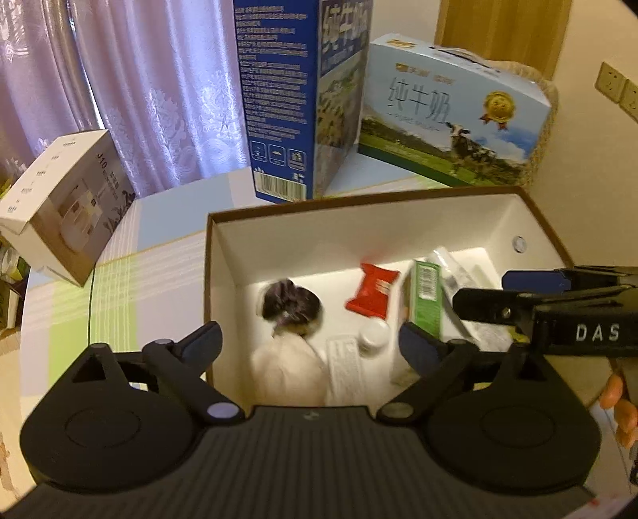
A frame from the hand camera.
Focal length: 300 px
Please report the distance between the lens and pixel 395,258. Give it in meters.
0.348
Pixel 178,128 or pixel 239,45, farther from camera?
pixel 178,128
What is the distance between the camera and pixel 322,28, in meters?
0.221
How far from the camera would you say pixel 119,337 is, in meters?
0.284
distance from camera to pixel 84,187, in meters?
0.299
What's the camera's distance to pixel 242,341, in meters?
0.291
